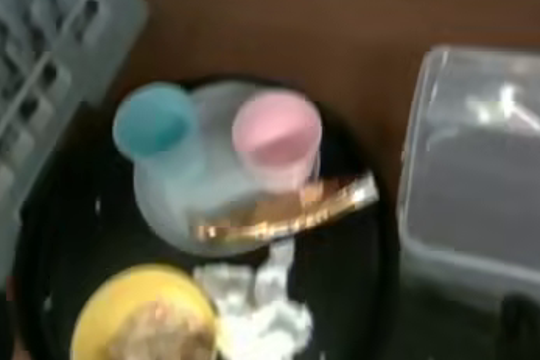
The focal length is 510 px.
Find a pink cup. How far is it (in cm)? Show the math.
Position in the image: (277, 122)
Edges: (234, 141), (319, 141)
Apparent size = 319 − 234 = 85 px
Physical size ≈ 7.4 cm
Depth = focal length × physical size / apparent size = 510 × 7.4 / 85 = 44.4 cm
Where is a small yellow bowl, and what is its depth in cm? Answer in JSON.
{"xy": [150, 282], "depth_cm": 43.6}
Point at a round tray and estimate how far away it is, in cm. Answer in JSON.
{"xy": [87, 236], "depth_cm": 50.6}
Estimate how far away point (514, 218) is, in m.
0.451
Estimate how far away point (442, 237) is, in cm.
45.2
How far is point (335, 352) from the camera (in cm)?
41.9
